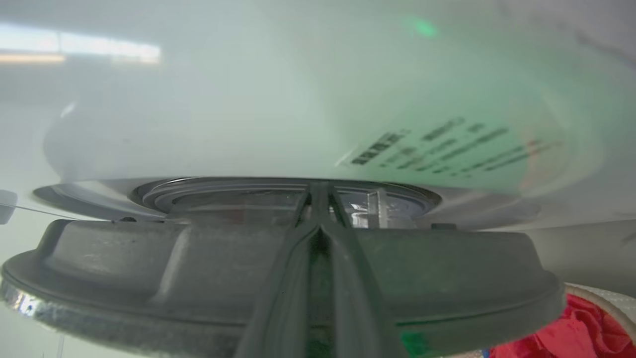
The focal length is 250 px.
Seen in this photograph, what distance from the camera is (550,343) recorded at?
0.34m
